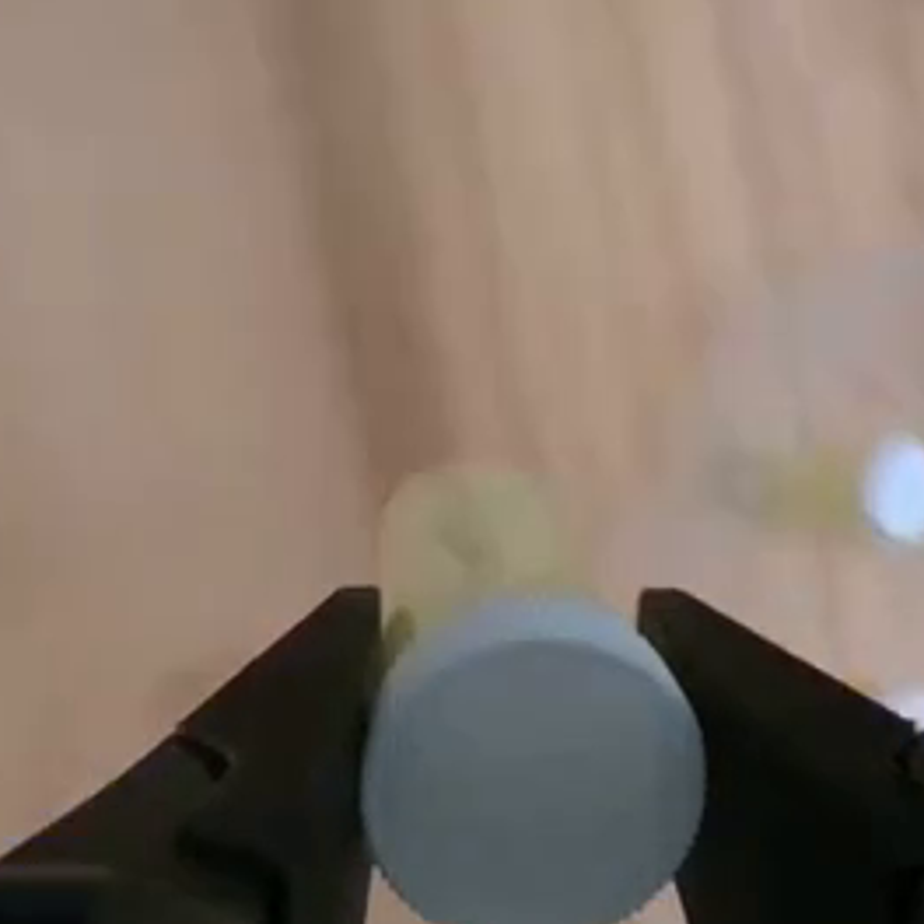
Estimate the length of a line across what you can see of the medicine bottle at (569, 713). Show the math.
True size ~ 2.4 cm
Edges: (375, 697), (699, 724)
Apparent size = sqrt((699 - 375)**2 + (724 - 697)**2) = 325 px
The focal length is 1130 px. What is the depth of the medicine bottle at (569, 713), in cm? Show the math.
Distance from the camera = focal length * true size / apparent size = 1130 * 2.4 / 325 = 8.3 cm
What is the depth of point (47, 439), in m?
0.262
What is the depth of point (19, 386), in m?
0.260
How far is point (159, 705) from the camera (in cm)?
27.1
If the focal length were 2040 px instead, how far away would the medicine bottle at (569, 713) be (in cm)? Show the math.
Distance from the camera = focal length * true size / apparent size = 2040 * 2.4 / 325 = 15.1 cm
